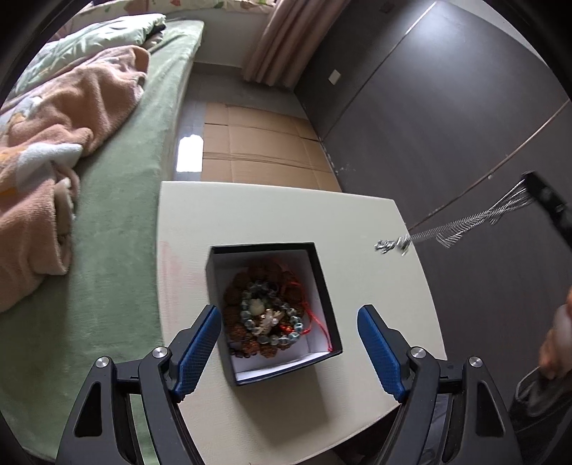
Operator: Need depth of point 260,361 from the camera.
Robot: The camera is 20.3 centimetres from point 260,361.
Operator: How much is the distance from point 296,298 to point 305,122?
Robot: Looks like 138.7 centimetres.
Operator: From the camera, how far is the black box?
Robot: About 21.4 centimetres.
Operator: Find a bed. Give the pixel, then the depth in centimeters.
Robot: 118,200, 20.6 centimetres
